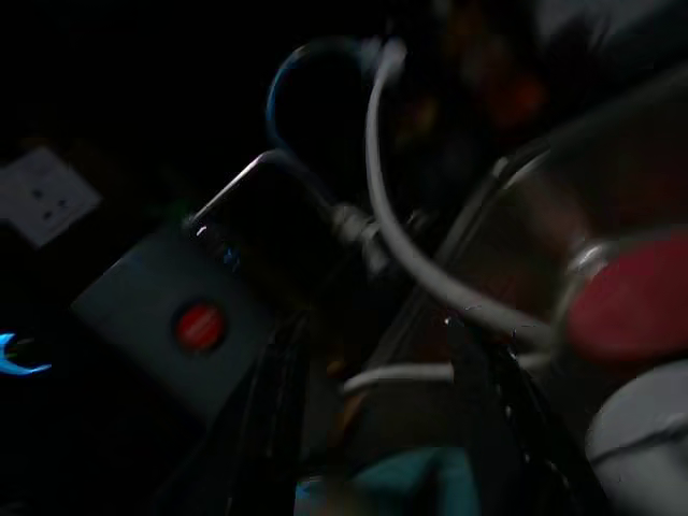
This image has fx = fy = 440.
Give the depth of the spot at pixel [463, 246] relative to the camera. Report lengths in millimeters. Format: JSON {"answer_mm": 619}
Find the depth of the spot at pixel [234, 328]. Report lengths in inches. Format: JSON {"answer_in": 16}
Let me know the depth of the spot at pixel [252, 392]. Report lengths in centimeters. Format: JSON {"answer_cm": 8}
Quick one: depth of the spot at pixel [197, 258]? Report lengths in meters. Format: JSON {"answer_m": 0.41}
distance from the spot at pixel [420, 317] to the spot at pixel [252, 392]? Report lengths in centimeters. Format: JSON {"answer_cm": 49}
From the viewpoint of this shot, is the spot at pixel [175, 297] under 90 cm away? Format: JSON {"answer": true}
